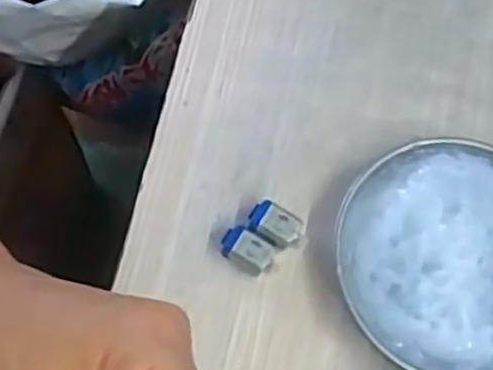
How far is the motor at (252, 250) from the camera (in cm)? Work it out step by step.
Edge pixels: (224, 232), (270, 269)
Real span ~ 3.2 cm
Span in the image = sqrt((270 - 224)**2 + (269 - 232)**2) = 59 px
Focal length ~ 730 px
Distance = focal length * real span / span in the image = 730 * 3.2 / 59 = 39.6 cm
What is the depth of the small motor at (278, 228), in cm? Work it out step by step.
Edge pixels: (251, 207), (300, 241)
Real span ~ 3.2 cm
Span in the image = sqrt((300 - 251)**2 + (241 - 207)**2) = 60 px
Distance = focal length * real span / span in the image = 730 * 3.2 / 60 = 38.9 cm
